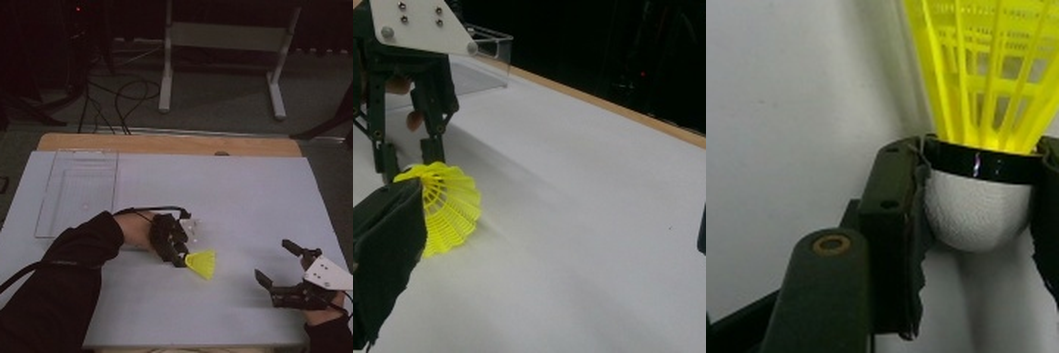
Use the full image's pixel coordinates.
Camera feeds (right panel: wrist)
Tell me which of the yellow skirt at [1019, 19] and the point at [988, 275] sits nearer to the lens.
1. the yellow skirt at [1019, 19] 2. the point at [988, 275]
1.
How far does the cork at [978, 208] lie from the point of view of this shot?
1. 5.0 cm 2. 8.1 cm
2.
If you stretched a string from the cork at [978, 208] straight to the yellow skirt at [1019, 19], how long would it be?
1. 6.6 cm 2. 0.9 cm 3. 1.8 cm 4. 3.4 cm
4.
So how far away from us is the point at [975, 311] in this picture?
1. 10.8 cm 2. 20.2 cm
1.
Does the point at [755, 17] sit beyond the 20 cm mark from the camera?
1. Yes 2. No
2.
